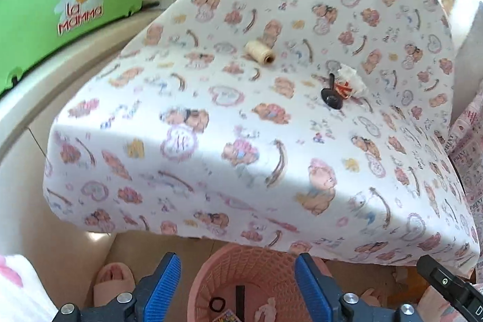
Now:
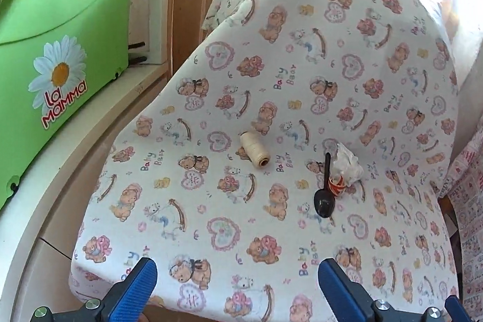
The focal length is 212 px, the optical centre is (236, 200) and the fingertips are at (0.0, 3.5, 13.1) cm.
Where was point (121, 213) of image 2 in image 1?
[118, 83]
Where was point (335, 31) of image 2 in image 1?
out of view
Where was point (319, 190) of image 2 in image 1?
[326, 88]
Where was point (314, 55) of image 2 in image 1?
out of view
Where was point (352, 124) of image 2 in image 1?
[353, 48]
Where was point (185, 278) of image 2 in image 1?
[177, 122]
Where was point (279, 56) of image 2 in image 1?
out of view
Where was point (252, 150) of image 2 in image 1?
[258, 50]
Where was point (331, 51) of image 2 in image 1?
out of view
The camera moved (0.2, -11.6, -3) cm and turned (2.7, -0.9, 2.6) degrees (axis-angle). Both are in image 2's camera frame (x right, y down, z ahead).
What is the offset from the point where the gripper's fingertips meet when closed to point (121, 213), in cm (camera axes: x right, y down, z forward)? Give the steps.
Match in image 1: (118, 83)
Lens distortion: too large to triangulate
Depth ≈ 19.9 cm
Right of the camera ≈ -12.1 cm
Down from the camera ≈ 1.4 cm
Offset = (right, down, depth) - fingertips = (-12.1, 1.4, 19.9) - (0.0, 3.5, 13.1) = (-12.1, -2.1, 6.8) cm
Between the fingers? no
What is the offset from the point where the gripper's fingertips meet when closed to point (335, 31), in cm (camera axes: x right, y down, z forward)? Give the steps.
Match in image 1: out of view, so can't triangulate
Depth ≈ 16.6 cm
Right of the camera ≈ 11.4 cm
Down from the camera ≈ -19.5 cm
Offset = (right, down, depth) - fingertips = (11.4, -19.5, 16.6) - (0.0, 3.5, 13.1) = (11.4, -23.0, 3.5) cm
Between the fingers? no
